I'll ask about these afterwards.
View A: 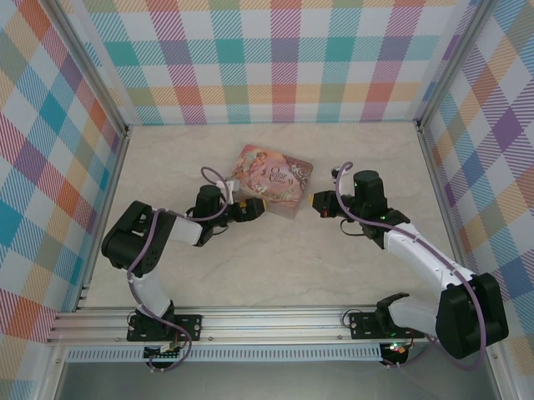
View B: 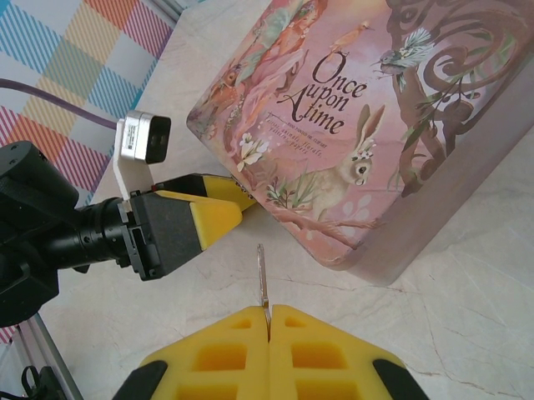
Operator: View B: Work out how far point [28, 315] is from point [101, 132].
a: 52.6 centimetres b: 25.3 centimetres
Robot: a: 52.6 centimetres
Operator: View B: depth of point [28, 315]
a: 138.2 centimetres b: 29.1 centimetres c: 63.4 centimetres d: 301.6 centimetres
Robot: b: 29.1 centimetres
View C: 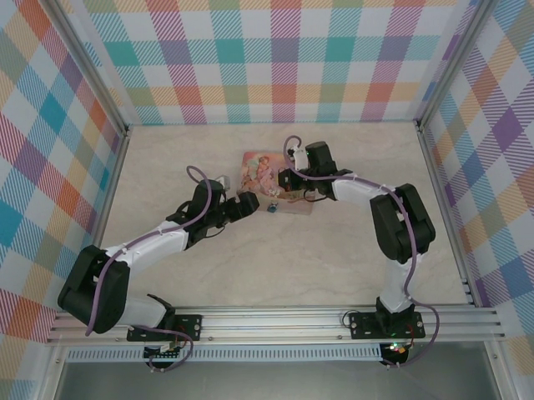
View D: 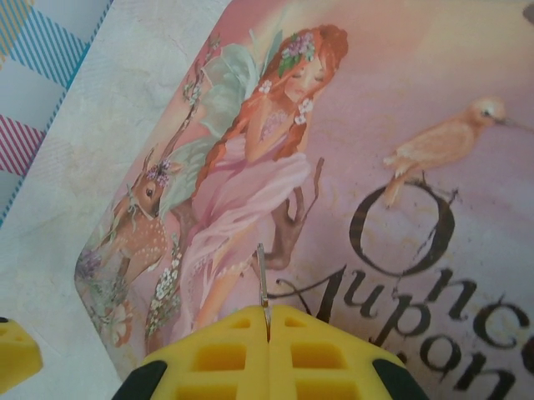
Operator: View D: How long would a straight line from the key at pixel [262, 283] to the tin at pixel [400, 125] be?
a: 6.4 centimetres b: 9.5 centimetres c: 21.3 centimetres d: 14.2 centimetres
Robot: a: 6.4 centimetres
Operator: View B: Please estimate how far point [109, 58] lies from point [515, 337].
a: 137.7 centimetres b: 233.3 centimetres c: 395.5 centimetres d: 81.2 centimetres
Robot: d: 81.2 centimetres
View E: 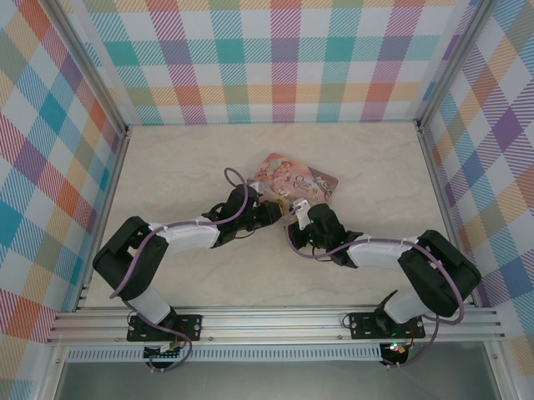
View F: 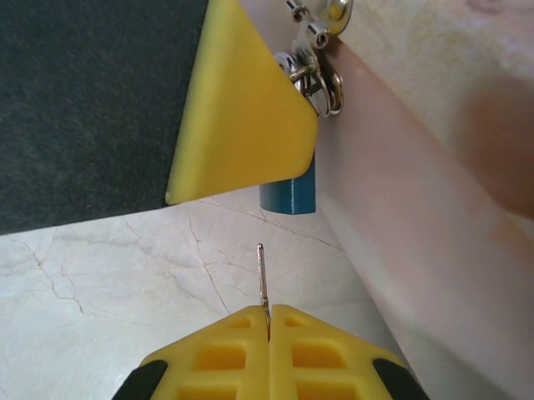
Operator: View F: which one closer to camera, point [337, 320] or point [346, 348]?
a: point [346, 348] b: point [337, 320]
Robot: a: point [346, 348]
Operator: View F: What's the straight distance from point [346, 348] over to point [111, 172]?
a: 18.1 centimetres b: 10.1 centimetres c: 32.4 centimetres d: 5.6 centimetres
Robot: d: 5.6 centimetres
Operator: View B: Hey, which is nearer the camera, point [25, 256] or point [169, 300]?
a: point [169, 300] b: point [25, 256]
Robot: b: point [25, 256]
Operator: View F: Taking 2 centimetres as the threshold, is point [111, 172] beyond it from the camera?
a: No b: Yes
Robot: b: Yes
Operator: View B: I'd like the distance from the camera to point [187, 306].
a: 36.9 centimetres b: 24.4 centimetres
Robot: a: 36.9 centimetres
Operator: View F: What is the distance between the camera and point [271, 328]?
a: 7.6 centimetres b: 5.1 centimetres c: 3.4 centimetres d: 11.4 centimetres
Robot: a: 7.6 centimetres
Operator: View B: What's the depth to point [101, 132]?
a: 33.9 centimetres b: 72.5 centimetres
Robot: b: 72.5 centimetres
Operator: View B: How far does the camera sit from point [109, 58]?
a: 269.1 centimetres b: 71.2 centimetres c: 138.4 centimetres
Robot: b: 71.2 centimetres
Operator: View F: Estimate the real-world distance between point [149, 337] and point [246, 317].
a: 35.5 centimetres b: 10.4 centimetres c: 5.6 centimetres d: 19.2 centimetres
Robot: b: 10.4 centimetres
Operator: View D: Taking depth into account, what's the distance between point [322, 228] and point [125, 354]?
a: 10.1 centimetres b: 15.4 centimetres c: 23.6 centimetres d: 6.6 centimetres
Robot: a: 10.1 centimetres
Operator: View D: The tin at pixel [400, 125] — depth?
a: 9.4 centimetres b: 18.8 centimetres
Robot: a: 9.4 centimetres
